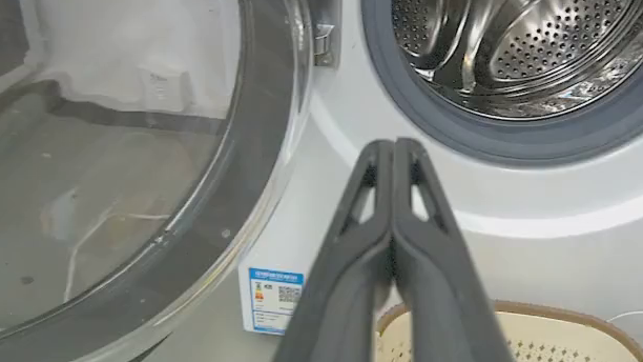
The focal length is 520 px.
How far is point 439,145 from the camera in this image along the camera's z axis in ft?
1.704

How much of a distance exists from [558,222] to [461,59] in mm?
397

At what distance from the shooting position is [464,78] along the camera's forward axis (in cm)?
84.7

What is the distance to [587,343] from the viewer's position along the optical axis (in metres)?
0.542

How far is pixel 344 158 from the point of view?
534mm

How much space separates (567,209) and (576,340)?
0.506 ft

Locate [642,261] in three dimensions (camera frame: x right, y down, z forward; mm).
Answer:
(352, 90, 518)

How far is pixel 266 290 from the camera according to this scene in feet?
2.152

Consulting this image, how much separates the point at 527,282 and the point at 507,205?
9.9cm

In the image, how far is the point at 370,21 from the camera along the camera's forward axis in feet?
1.558

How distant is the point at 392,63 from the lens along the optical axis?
0.492 metres

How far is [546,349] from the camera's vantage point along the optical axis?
0.564 meters

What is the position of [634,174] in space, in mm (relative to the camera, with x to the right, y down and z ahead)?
(324, -7, 487)

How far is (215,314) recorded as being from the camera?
0.764 meters

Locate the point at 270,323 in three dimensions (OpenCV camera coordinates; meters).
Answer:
(-0.062, 0.180, 0.682)

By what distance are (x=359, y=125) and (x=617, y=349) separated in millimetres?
372
